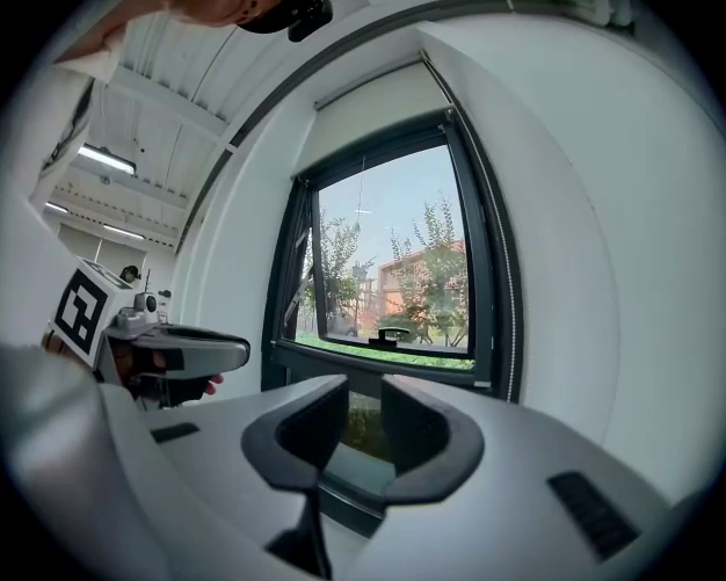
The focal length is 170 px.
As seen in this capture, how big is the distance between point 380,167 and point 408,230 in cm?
31.7

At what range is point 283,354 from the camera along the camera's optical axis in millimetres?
596

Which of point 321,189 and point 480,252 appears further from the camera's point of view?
point 321,189

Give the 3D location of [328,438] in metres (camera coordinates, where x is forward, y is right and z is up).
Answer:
(0.076, -0.018, -0.078)

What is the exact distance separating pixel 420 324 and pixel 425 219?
0.366 meters

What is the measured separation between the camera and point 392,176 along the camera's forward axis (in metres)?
0.623

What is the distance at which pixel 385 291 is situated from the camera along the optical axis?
65.6cm

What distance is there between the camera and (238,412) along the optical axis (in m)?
0.050

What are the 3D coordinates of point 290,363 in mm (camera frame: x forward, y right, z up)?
(571, -257, -259)

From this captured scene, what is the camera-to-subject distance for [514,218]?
0.249 meters

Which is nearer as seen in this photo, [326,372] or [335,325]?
[326,372]

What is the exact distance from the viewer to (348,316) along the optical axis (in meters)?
0.749

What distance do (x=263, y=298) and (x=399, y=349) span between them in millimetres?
549

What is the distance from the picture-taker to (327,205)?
0.801 meters

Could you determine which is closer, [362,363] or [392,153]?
[362,363]

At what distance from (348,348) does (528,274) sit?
68.4 cm

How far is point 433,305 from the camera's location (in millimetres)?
565
